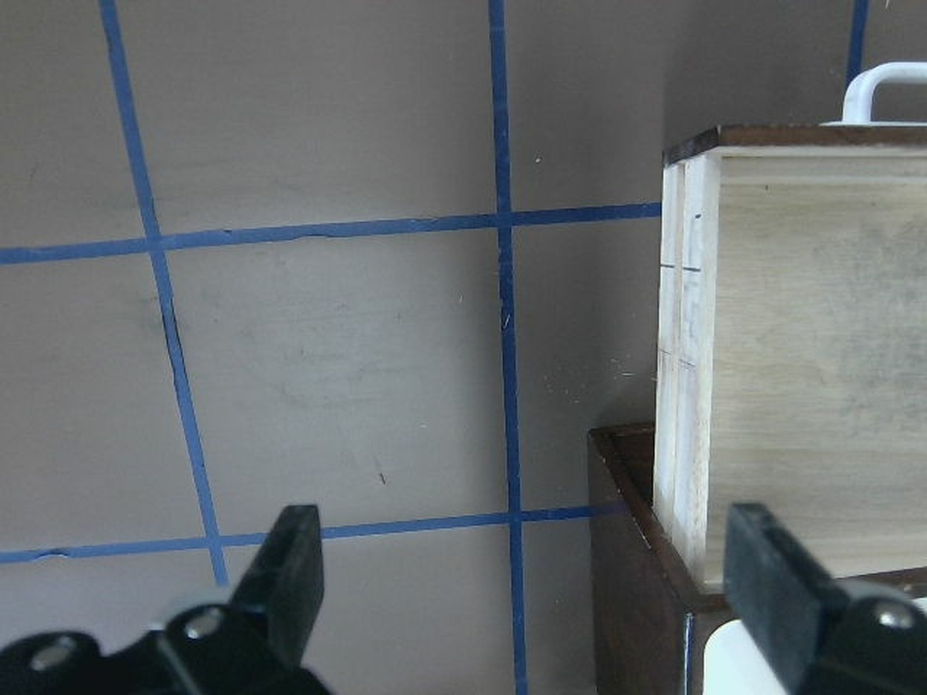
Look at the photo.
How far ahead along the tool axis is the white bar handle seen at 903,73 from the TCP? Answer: 202 millimetres ahead.
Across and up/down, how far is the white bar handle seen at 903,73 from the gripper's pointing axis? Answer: It's 191 millimetres right and 133 millimetres up.
